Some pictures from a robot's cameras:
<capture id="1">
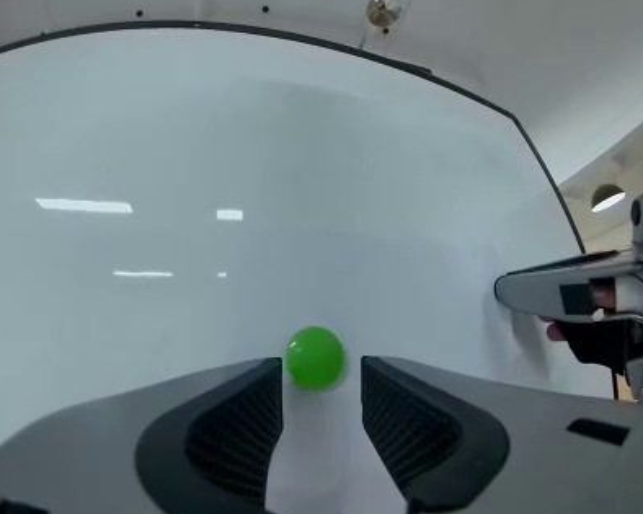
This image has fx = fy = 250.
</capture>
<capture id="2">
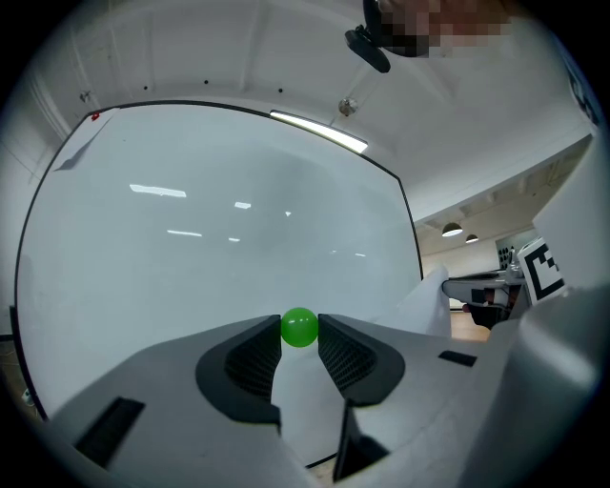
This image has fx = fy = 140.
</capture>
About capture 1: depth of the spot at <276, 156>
15.8 cm
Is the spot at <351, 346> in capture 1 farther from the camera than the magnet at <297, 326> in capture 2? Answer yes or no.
yes
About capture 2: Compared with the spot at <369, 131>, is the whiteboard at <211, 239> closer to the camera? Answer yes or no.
yes
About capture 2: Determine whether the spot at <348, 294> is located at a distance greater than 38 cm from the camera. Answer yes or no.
no
